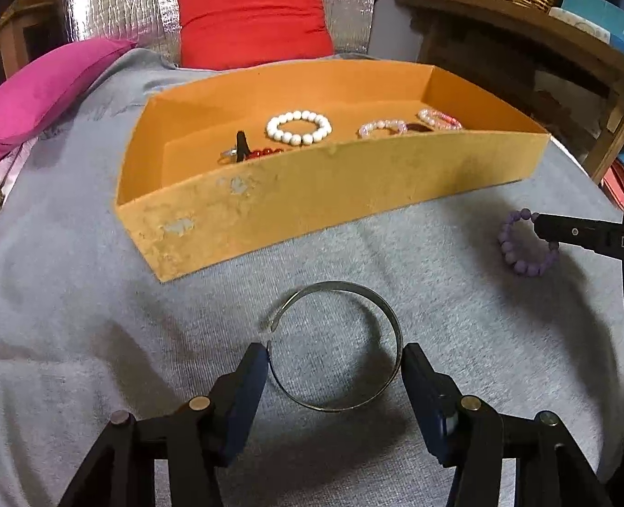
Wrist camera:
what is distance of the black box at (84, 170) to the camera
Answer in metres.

I can't find the black box in this picture.

Please tell me the depth of the surface at (375, 77) as seen from the camera. Answer in metres.

0.303 meters

Tell me the distance from the camera to the orange box at (286, 200). Answer in metres.

0.151 meters

How far away from the viewer does the surface at (500, 205) sit? Answer in metres.

0.209 meters

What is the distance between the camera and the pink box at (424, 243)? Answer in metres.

I don't see any pink box in this image.

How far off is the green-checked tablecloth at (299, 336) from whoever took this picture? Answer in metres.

I can't tell, because I don't see any green-checked tablecloth.

